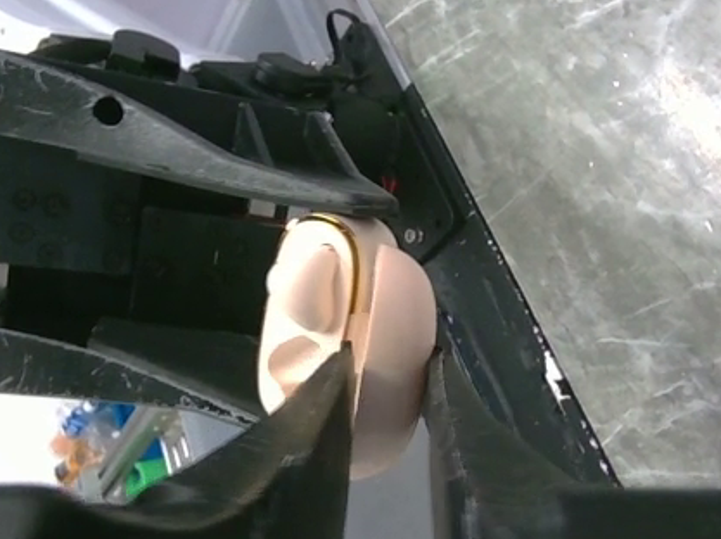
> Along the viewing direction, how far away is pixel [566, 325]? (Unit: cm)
around 38.3 centimetres
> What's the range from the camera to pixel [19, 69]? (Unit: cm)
around 18.4 centimetres
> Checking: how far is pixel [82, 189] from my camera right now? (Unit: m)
around 0.210 metres
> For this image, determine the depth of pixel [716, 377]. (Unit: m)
around 0.313 metres
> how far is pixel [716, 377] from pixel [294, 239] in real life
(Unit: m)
around 0.250 metres
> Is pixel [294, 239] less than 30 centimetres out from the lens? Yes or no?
yes
